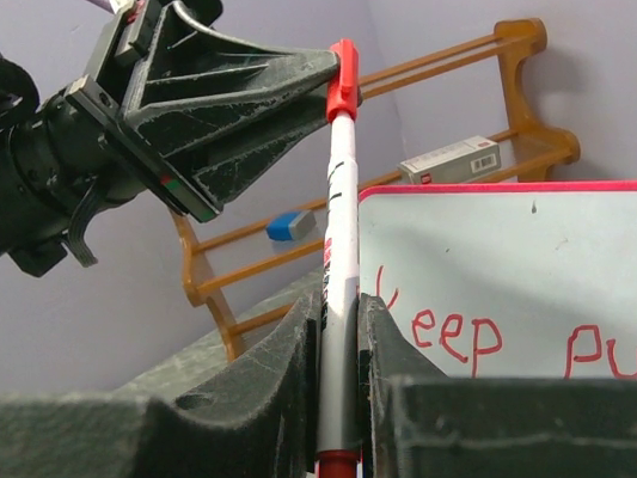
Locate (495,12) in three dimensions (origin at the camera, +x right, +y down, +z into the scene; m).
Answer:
(0.238, -0.304, 0.678)

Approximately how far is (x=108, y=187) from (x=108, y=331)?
0.576 m

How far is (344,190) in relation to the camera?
6.42 inches

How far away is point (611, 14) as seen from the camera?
547mm

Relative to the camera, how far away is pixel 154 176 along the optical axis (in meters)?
0.225

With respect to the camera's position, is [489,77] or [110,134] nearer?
[110,134]

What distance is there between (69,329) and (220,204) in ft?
1.980

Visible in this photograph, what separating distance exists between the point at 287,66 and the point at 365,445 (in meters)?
0.147

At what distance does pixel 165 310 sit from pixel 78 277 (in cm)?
13.1

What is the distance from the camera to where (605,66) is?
580 millimetres

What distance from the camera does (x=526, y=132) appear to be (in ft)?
2.225

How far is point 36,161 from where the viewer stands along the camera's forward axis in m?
0.247

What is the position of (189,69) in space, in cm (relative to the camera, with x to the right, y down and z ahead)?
(-5.8, -7.7, 24.2)

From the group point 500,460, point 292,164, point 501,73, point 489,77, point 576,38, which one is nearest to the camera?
point 500,460

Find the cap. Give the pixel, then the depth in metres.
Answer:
[341,79], 0.191 metres

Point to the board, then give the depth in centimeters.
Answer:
(626,247), 26.2 centimeters

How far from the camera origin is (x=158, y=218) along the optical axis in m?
0.775

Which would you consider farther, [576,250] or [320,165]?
[320,165]

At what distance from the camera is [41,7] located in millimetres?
663
